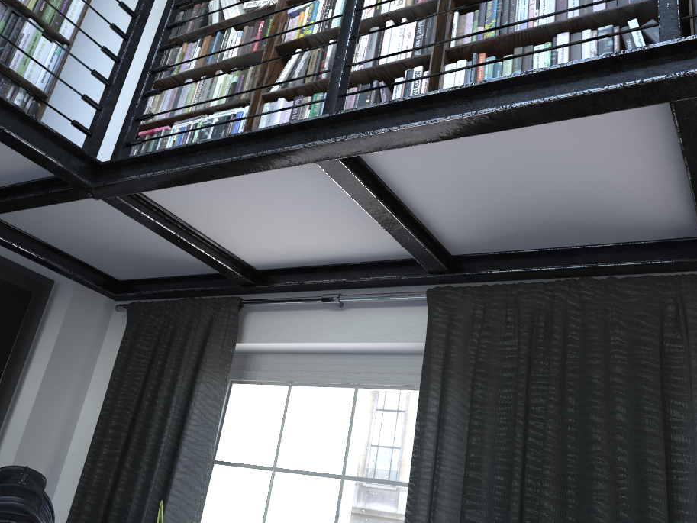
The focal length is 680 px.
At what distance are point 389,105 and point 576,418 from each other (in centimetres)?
106

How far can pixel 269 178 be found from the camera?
2.11 m

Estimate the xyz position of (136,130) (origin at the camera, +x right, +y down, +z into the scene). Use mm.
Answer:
(-729, -451, 2296)

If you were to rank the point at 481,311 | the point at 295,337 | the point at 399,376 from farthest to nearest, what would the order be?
the point at 295,337 > the point at 399,376 > the point at 481,311

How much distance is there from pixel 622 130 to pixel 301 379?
1.65 m

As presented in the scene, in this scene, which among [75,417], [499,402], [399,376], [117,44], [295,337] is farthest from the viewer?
[117,44]

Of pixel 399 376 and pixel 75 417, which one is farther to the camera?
pixel 75 417

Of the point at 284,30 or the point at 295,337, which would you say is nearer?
the point at 295,337

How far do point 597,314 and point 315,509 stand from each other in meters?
1.26

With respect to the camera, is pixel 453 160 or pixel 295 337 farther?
pixel 295 337

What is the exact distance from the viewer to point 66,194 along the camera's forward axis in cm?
231

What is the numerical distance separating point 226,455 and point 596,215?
1.78 metres

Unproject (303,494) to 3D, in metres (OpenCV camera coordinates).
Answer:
(-0.17, 0.88, 2.60)

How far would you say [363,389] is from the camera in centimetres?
264

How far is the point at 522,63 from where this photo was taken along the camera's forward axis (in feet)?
7.88

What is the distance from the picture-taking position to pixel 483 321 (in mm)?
2239

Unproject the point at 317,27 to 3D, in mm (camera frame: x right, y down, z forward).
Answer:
(-145, -1086, 3095)

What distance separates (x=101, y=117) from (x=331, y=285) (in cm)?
106

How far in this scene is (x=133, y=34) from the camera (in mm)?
2394

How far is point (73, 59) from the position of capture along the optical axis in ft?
10.7

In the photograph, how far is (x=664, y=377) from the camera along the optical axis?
1.93m

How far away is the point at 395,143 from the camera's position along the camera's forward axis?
1674 millimetres

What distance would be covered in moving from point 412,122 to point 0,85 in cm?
189
